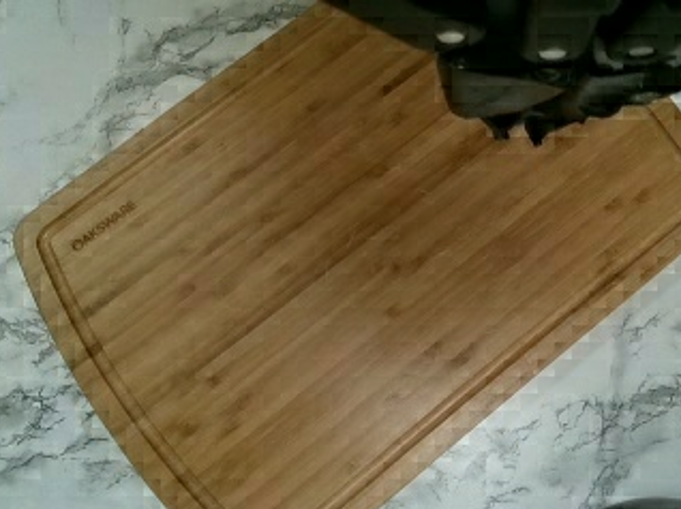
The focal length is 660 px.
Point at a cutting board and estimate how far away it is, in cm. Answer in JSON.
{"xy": [367, 289], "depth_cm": 43.0}
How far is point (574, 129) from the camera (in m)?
0.448
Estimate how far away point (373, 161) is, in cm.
44.8
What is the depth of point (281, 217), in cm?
44.1
